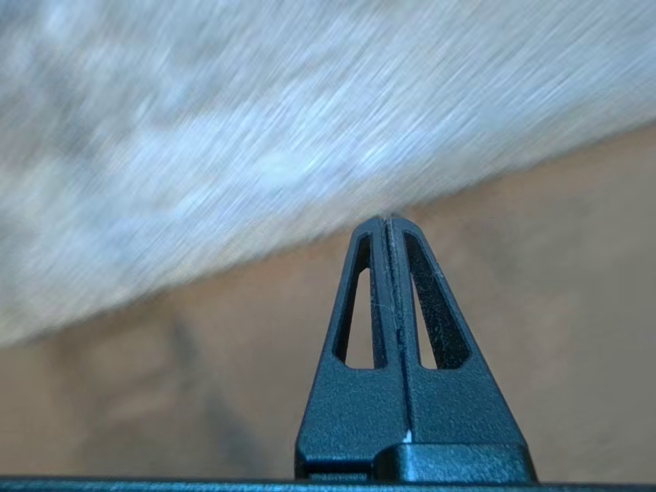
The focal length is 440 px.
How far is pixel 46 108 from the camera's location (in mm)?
300

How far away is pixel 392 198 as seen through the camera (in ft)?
0.98

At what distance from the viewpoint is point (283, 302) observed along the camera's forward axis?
334 mm

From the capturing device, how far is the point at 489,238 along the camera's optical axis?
305 mm

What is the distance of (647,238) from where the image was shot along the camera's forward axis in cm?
29.3

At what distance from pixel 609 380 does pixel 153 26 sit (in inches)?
16.03

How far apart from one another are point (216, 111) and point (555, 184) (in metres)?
0.23

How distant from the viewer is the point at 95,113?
0.30m

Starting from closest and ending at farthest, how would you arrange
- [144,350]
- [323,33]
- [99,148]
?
[323,33] < [99,148] < [144,350]

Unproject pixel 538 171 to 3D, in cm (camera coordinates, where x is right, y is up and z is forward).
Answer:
(14.2, 5.0, 28.8)

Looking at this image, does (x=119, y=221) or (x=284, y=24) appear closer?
(x=284, y=24)

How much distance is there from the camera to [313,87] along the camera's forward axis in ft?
0.92

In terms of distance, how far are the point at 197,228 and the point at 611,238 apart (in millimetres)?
292

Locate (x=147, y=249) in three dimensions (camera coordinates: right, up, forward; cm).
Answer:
(-13.0, -0.3, 32.4)

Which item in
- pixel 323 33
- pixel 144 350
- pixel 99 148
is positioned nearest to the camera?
pixel 323 33

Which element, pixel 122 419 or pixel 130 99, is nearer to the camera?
pixel 130 99

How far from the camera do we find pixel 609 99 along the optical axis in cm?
26.7

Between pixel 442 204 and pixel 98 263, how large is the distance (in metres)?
0.25

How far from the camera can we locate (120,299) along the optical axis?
1.113 ft

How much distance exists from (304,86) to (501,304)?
8.16 inches

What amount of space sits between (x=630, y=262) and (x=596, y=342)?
65mm

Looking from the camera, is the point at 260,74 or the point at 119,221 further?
the point at 119,221

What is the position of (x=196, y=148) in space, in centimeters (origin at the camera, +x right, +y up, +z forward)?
(-8.8, 6.5, 30.0)
